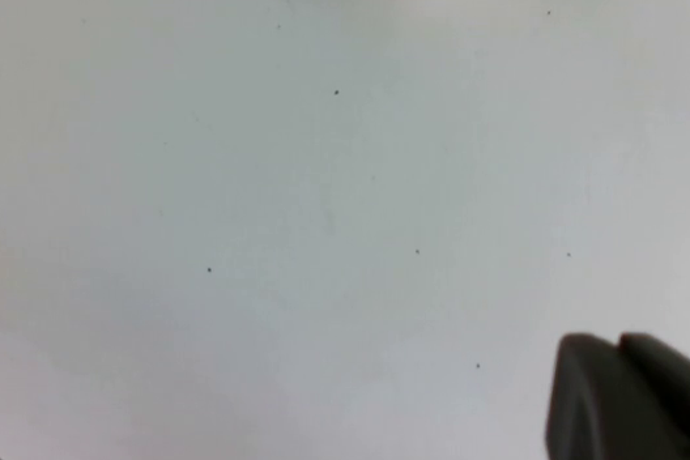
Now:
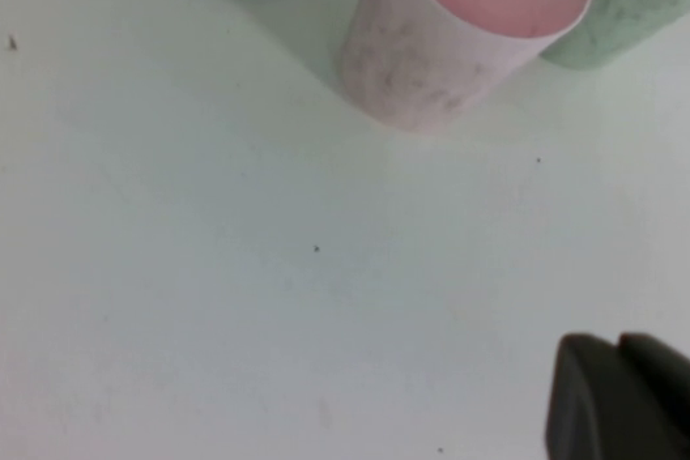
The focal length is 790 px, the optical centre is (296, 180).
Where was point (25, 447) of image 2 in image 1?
[110, 240]
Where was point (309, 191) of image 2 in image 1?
[334, 45]
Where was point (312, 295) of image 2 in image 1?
[330, 135]
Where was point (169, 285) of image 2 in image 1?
[215, 124]
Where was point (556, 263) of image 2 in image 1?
[545, 110]
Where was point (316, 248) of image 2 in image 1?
[337, 95]
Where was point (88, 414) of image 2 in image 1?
[154, 219]
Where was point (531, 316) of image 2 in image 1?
[514, 156]
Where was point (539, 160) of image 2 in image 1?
[548, 14]
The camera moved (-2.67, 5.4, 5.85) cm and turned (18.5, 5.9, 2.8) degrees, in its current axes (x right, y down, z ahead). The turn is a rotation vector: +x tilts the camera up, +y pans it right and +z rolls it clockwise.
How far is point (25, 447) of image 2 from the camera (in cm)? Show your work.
In image 1: (110, 240)
Lens distortion: small
Corrected for the turn = (110, 240) rotated by (-18.5, -5.9, -2.8) degrees = (11, 532)
Parallax in y = 532 - 447 = 85 px
Pixels from centre = 532 - 180 = 352 px
Depth = (focal length * move down - pixels from centre * move ahead) / parallax = (790 * 5.4 - 352 * 5.85) / 85 = (4266 - 2059.2) / 85 = 2206.8 / 85 = 26.0 cm
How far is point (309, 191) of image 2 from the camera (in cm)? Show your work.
In image 1: (334, 45)
Lens distortion: small
Corrected for the turn = (334, 45) rotated by (-18.5, -5.9, -2.8) degrees = (252, 303)
Parallax in y = 303 - 191 = 112 px
Pixels from centre = 303 - 180 = 123 px
Depth = (focal length * move down - pixels from centre * move ahead) / parallax = (790 * 5.4 - 123 * 5.85) / 112 = (4266 - 719.55) / 112 = 3546.45 / 112 = 31.7 cm
